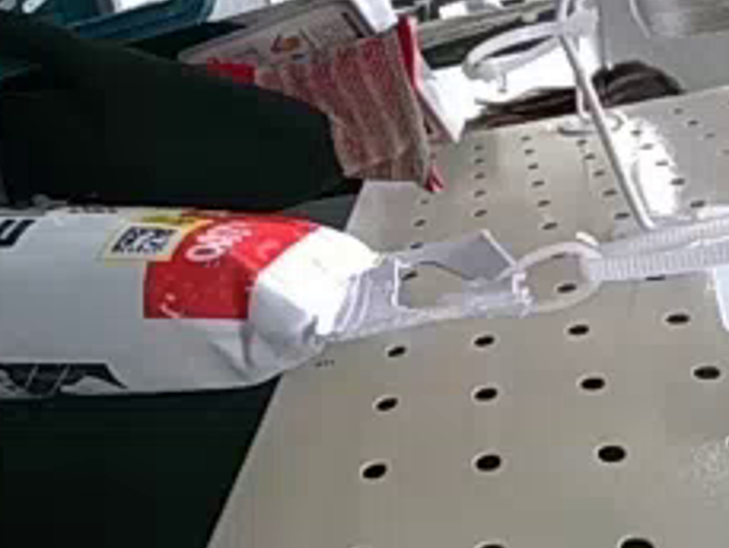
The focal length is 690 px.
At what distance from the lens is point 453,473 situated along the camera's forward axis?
0.178m

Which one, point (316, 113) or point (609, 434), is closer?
point (609, 434)

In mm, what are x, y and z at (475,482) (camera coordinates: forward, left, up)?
(174, -27, -52)

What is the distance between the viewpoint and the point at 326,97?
0.223m

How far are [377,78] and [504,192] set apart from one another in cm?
14.6

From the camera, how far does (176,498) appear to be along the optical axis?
0.192 meters

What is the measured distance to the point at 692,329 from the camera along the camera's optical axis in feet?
0.686

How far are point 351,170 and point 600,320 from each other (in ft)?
0.312

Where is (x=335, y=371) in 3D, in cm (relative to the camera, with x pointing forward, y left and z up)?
(23.0, 1.0, -3.2)

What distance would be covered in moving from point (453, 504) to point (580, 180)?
214 mm

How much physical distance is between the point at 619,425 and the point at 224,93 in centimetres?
14.8

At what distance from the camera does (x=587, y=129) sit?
1.335 feet

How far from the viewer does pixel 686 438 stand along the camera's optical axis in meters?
0.172

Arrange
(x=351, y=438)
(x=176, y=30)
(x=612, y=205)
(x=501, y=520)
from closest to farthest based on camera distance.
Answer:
(x=501, y=520), (x=351, y=438), (x=176, y=30), (x=612, y=205)

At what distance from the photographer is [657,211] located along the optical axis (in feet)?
0.941

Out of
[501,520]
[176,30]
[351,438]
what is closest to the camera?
[501,520]

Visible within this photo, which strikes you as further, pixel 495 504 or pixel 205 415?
pixel 205 415

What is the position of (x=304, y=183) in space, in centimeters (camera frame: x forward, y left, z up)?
(23.6, 2.1, 3.1)

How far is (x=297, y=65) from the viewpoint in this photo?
225mm

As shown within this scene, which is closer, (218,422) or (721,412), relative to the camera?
(721,412)

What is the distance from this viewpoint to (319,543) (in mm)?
167

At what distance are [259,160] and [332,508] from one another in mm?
110

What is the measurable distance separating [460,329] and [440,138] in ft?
0.245
